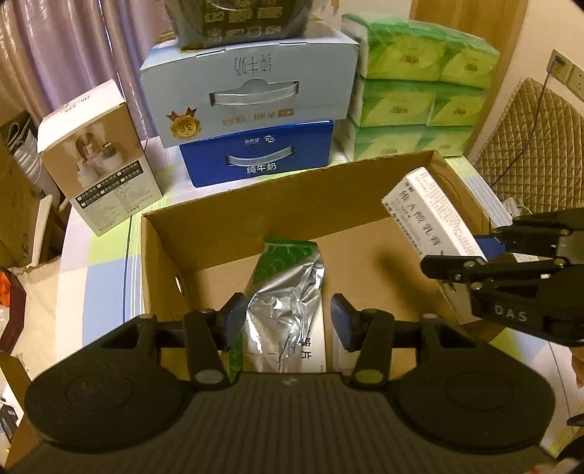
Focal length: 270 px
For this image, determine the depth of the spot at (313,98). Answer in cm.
33.4
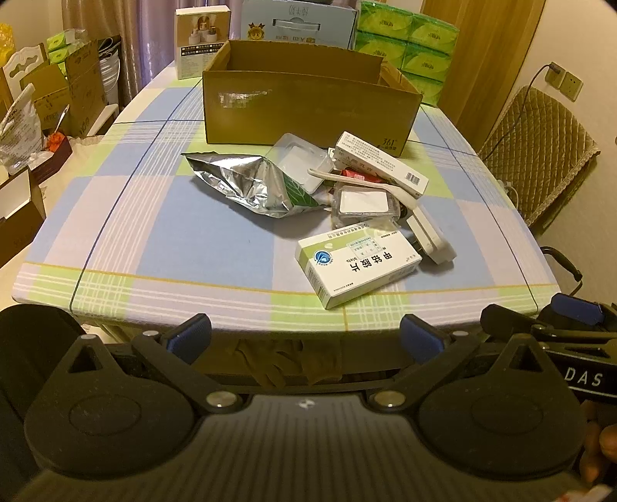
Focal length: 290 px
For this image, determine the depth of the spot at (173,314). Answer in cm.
25.1
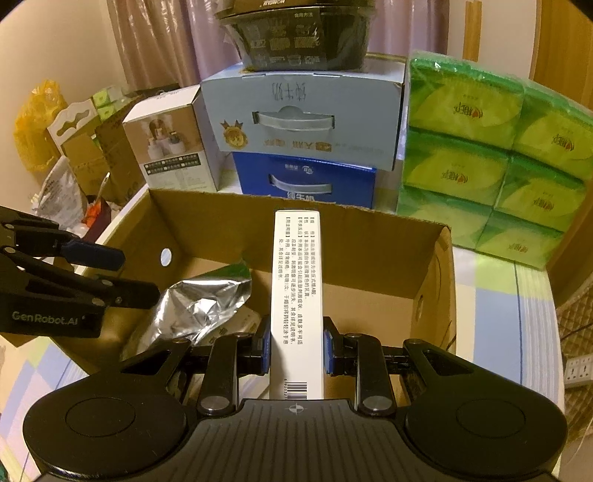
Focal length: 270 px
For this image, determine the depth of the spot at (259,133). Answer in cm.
36.6
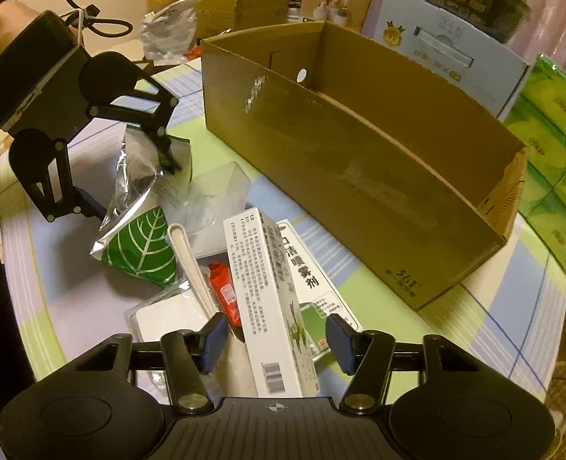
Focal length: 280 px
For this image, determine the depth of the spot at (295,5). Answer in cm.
113.6
